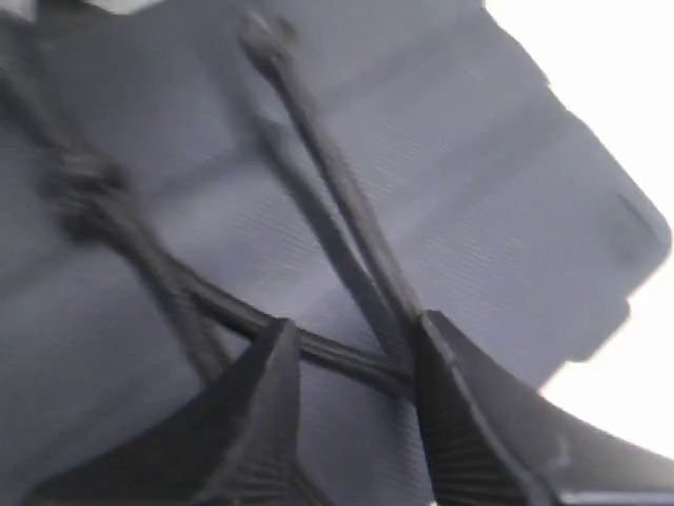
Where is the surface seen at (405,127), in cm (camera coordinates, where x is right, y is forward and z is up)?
(2.3, 16.8, 3.4)

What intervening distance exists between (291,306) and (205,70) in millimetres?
76

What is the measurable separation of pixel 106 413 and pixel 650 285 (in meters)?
0.172

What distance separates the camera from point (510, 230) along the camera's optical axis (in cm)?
16.6

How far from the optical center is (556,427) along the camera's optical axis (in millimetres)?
69

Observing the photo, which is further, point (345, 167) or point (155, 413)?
point (345, 167)

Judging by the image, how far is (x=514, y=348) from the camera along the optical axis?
0.155m

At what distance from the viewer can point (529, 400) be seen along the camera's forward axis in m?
0.078

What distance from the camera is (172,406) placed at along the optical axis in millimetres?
129

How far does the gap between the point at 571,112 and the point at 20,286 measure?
181 mm

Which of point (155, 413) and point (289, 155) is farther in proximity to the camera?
point (289, 155)

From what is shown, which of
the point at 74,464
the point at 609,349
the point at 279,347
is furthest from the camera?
the point at 609,349

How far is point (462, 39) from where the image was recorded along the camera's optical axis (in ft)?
0.602

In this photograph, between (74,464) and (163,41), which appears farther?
(163,41)

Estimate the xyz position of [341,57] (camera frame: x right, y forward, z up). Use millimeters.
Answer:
(2, 170, 57)

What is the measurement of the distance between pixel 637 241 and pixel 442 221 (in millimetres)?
71

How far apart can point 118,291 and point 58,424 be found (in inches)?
1.30

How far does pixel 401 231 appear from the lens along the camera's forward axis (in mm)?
157

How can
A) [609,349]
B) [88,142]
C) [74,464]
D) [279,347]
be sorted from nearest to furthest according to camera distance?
1. [279,347]
2. [74,464]
3. [88,142]
4. [609,349]

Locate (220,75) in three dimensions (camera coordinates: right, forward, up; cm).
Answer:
(-3.5, 15.9, 4.8)

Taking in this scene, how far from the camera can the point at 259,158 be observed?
0.154 m

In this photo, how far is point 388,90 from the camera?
171 millimetres

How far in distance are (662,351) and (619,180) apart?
0.059m
